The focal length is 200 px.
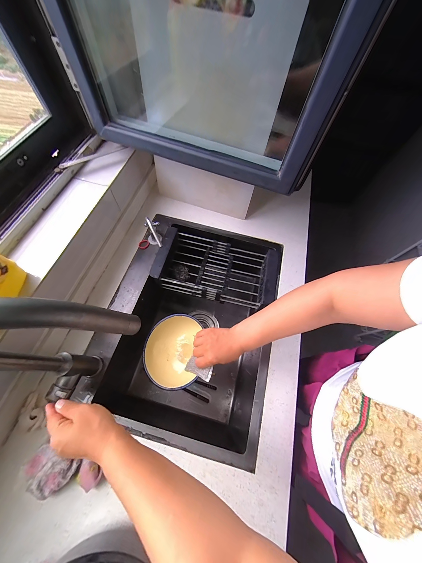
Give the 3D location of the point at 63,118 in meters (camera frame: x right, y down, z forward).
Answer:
(-0.417, -0.461, 0.571)

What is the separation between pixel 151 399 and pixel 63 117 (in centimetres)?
87.4

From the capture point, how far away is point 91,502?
39.5cm

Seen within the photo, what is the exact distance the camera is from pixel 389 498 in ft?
0.569

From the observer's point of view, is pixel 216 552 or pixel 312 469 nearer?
pixel 216 552

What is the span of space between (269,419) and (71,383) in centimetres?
43.5

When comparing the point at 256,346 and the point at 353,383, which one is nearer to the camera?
the point at 353,383

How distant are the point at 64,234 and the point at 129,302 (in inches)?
9.60

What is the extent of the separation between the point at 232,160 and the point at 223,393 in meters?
0.698

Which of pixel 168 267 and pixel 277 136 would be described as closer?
pixel 168 267

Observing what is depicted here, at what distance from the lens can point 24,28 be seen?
434 millimetres

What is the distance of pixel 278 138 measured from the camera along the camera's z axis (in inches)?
34.51

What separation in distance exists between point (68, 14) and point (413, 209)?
203.9cm

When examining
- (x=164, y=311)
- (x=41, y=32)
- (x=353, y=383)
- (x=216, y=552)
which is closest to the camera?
(x=216, y=552)

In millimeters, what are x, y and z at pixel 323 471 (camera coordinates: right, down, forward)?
(195, 330, 351)

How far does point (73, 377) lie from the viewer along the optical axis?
0.408 m

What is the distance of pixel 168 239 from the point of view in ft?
2.164

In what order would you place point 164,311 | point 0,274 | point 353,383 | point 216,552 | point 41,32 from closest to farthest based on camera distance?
point 216,552 → point 353,383 → point 0,274 → point 41,32 → point 164,311

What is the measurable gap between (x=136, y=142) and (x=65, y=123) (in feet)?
0.798

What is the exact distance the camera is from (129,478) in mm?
245

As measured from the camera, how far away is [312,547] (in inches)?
19.59

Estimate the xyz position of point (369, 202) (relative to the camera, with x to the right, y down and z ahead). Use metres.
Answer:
(1.196, -0.593, 1.528)

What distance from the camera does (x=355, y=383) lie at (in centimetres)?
25.6
